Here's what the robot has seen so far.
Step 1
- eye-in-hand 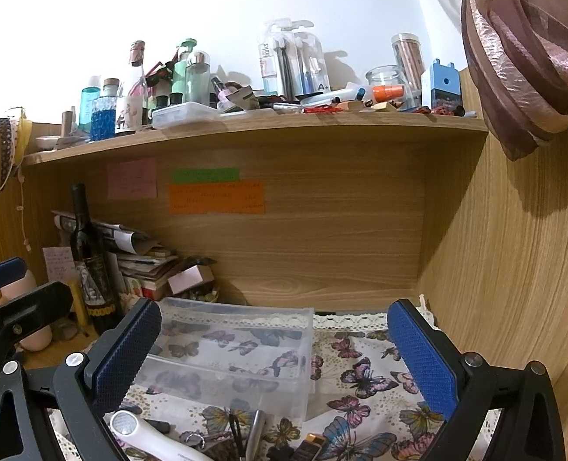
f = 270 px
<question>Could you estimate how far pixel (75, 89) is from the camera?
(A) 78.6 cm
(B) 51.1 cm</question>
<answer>(B)</answer>
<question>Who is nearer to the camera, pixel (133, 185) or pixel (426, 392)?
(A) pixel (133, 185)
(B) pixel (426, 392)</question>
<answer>(B)</answer>
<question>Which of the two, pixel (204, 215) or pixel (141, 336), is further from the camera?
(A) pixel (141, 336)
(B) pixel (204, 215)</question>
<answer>(B)</answer>
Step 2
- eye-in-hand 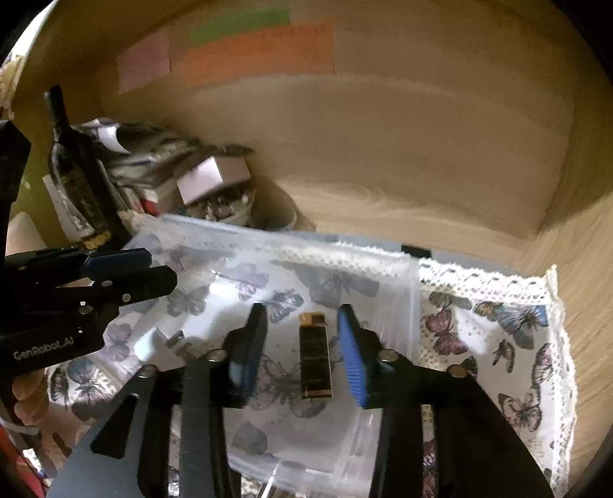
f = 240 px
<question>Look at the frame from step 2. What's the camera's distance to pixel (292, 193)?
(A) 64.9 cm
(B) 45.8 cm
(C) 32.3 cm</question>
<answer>(C)</answer>
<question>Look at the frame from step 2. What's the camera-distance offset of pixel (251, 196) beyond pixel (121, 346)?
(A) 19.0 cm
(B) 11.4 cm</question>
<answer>(B)</answer>
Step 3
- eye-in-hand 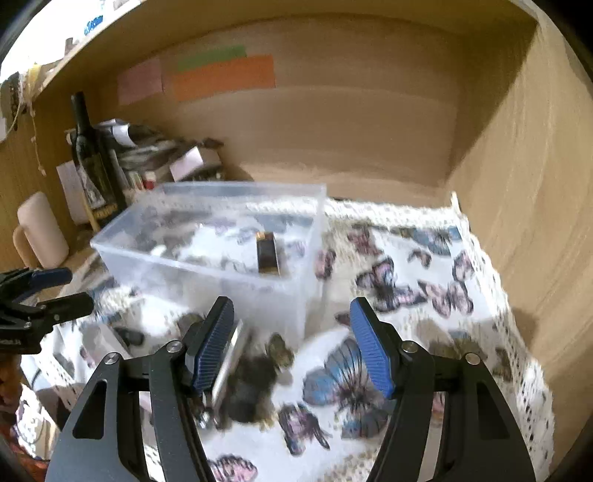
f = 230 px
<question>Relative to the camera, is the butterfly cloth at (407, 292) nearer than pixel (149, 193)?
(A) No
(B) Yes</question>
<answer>(B)</answer>
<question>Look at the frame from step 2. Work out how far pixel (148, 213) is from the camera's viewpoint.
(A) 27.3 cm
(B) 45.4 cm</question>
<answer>(A)</answer>
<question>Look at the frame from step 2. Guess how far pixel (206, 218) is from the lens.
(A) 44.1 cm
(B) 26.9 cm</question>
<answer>(B)</answer>
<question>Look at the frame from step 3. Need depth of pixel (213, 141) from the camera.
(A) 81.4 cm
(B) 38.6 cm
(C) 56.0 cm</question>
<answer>(B)</answer>
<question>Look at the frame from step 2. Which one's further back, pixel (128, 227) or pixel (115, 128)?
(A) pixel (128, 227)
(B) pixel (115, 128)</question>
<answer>(A)</answer>
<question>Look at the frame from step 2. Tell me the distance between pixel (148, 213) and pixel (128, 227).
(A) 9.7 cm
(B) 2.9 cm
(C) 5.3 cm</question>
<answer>(C)</answer>
